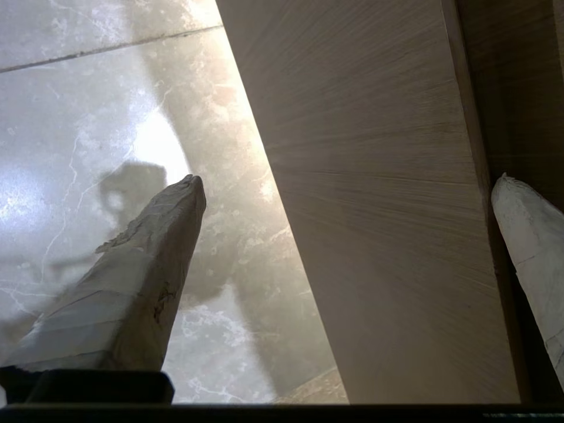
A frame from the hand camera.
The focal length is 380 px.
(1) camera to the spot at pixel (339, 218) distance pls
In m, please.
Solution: 0.231 metres.
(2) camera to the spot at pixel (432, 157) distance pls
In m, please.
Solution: 0.129 metres.
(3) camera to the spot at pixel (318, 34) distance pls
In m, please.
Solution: 0.175 metres.
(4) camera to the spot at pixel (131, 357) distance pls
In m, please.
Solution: 0.076 metres.
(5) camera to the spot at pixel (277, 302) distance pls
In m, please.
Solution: 0.623 metres.
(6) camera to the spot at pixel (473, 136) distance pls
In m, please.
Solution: 0.115 metres.
